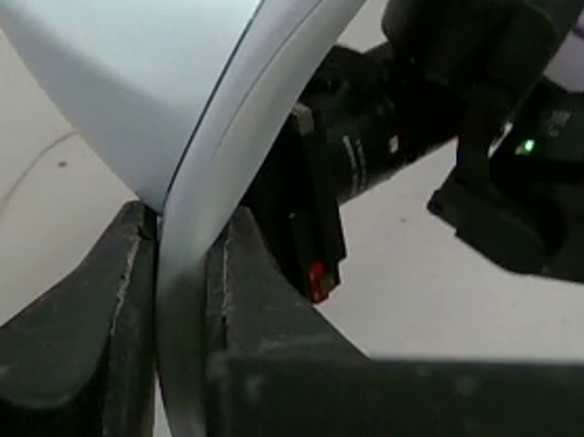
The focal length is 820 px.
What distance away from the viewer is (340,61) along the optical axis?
35.3 cm

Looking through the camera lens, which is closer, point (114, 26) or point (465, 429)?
point (465, 429)

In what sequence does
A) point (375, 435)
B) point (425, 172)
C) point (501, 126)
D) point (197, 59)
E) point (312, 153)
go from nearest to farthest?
point (375, 435), point (197, 59), point (312, 153), point (501, 126), point (425, 172)

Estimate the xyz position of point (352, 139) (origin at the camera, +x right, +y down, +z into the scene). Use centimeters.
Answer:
(2.5, -3.3, 34.1)

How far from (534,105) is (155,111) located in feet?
0.95

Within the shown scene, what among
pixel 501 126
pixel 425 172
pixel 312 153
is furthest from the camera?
pixel 425 172

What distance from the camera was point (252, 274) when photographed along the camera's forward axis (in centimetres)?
11.0

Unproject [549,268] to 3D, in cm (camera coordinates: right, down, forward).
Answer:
(11.0, 2.1, 36.6)

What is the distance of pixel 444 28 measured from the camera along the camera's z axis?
1.043 feet

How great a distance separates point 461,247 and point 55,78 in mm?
560

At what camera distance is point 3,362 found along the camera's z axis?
0.259 feet

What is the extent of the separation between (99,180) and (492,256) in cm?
34.2

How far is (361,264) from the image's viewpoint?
630 millimetres

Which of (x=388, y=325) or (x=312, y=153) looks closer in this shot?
(x=312, y=153)

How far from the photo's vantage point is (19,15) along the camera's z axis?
0.12 meters

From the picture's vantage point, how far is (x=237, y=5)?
0.371ft

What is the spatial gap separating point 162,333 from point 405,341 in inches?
19.70

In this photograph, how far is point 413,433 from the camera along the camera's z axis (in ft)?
0.12

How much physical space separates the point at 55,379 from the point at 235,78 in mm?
52

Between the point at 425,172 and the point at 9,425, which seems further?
the point at 425,172

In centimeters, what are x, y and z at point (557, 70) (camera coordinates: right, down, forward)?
(25.5, -14.4, 80.2)

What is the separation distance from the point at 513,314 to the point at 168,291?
548mm

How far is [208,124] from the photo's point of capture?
4.48 inches
